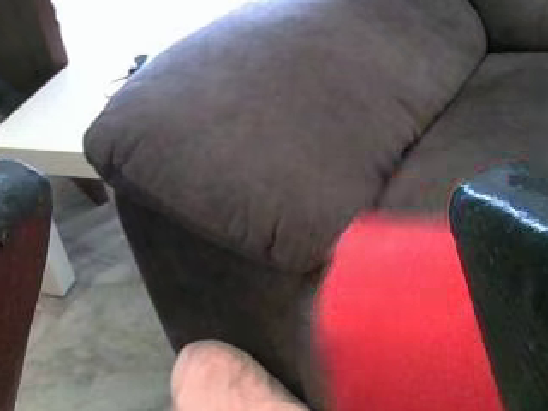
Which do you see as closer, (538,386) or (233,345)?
(538,386)

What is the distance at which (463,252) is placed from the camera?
0.333 feet

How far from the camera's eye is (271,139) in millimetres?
592

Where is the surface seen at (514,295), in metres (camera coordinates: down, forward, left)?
(0.010, 0.085, -0.028)

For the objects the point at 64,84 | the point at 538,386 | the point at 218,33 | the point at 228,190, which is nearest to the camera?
the point at 538,386

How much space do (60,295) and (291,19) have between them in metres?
0.75

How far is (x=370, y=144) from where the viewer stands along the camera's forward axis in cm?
65.7

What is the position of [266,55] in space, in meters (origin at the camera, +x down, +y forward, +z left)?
(-0.147, 0.667, 0.008)

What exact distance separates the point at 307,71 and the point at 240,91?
0.269 feet

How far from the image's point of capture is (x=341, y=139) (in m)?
0.63

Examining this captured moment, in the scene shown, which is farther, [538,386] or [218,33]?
[218,33]

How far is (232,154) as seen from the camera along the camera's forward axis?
58.1 cm

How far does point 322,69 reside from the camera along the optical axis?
0.68 meters

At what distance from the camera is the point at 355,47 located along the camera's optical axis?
2.372 feet

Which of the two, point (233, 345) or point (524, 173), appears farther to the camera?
point (233, 345)

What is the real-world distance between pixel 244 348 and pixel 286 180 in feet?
0.74

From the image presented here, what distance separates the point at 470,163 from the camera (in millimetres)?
686

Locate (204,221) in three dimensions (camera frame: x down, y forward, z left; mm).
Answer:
(13, 598, 61)

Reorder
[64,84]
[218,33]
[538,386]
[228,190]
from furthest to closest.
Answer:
[64,84] > [218,33] > [228,190] > [538,386]

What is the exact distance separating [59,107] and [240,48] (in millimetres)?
548

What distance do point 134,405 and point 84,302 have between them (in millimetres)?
263

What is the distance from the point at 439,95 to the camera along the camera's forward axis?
2.570 feet

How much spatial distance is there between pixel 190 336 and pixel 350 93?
33.1 centimetres
